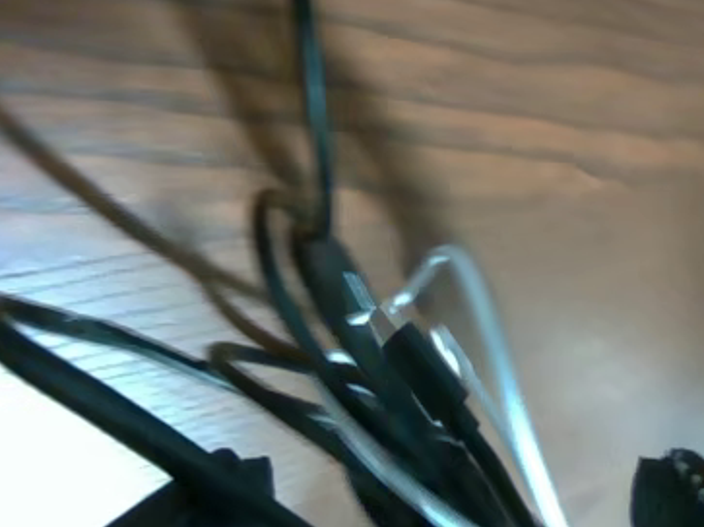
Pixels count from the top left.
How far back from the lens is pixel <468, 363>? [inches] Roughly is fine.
Approximately 10 in.
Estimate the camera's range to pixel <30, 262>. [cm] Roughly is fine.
About 16 cm.
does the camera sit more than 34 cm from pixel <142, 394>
No
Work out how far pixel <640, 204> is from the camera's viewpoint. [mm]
Approximately 282 mm.
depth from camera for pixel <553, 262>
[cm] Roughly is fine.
26 cm or so.
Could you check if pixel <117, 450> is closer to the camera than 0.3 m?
Yes
